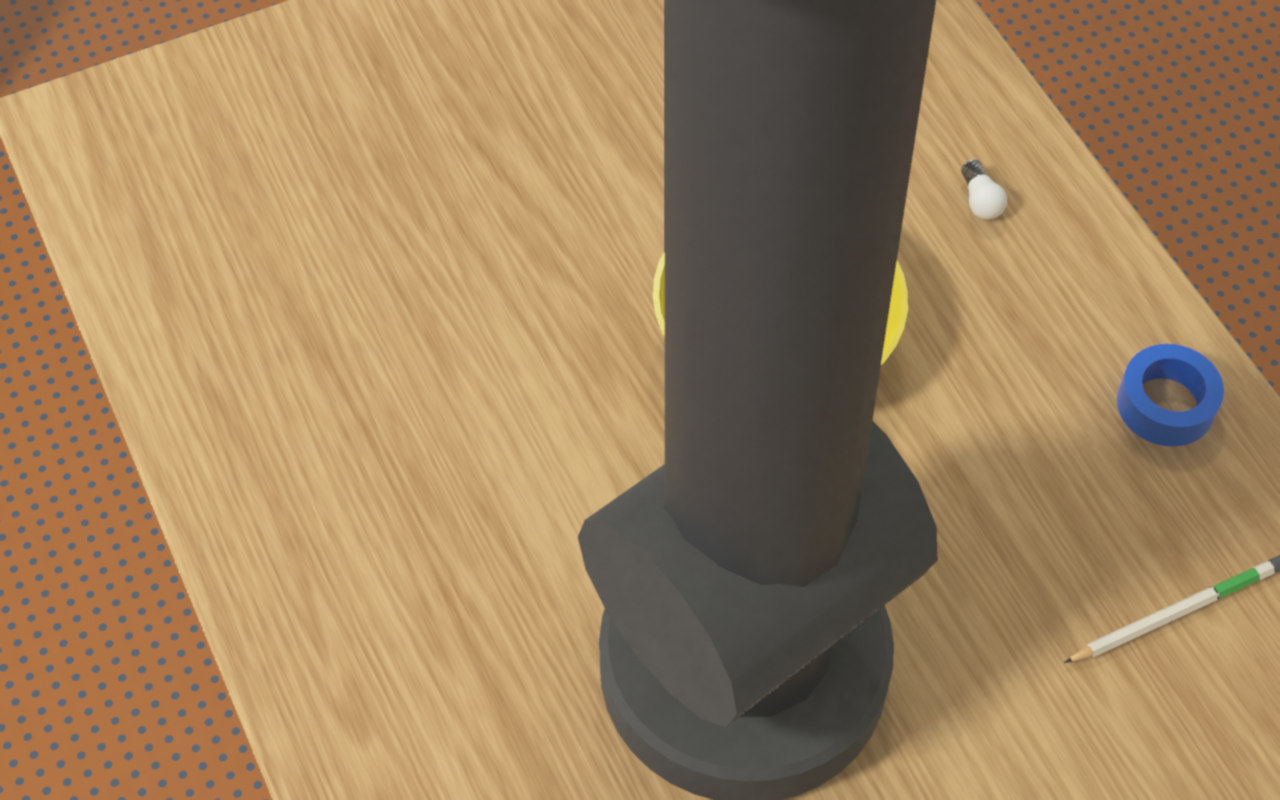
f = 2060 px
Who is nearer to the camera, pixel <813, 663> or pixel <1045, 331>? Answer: Pixel <813, 663> sits closer.
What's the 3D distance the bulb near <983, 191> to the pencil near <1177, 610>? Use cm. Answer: About 25.4 centimeters.
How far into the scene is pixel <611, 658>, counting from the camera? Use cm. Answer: Estimated at 93.9 centimeters.
